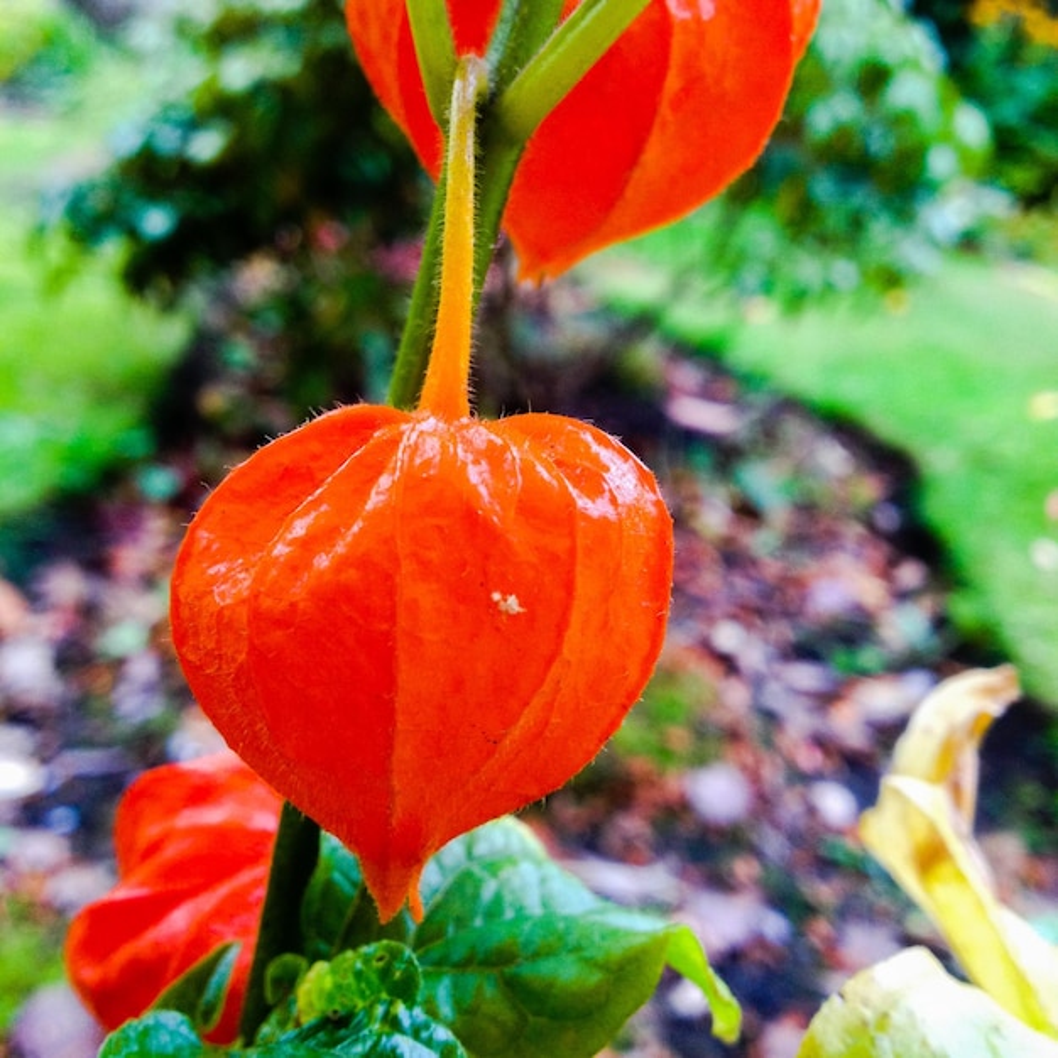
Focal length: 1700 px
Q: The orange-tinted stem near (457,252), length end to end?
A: 1.5 inches
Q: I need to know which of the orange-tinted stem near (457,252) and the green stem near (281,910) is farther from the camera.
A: the green stem
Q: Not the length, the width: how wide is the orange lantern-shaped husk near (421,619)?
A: 1.9 inches
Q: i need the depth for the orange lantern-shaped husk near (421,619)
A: 6.2 inches
